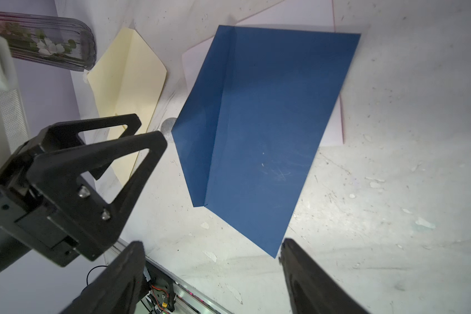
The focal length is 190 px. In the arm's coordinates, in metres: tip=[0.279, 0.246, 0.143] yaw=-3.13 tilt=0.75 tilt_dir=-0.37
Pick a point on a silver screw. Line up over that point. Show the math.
Silver screw: at (84, 193)
Spot straight below the gripper: (293, 176)
Offset right in the image ≈ -0.076 m
Offset up in the image ≈ 0.016 m, after correcting for the viewing angle (in raw pixels, the point is below the landing spot)
Image right, in the arm's axes = (cos(yaw), sin(yaw)) = (cos(-3.13), sin(-3.13)) = (-1.000, -0.012)
Image up, in the arm's axes = (-sin(yaw), cos(yaw)) = (0.012, -1.000)
Move = offset right × image right + offset up × image up = -0.076 × (-1.000, -0.012) + 0.016 × (0.012, -1.000) = (0.076, -0.015) m
Goal = tip + move = (0.279, 0.246) + (0.076, -0.015) = (0.355, 0.231) m
Length of the move = √(0.076² + (-0.015)²) = 0.077 m
Lined up before the move (within 0.02 m)? 0.077 ≥ 0.02, so no
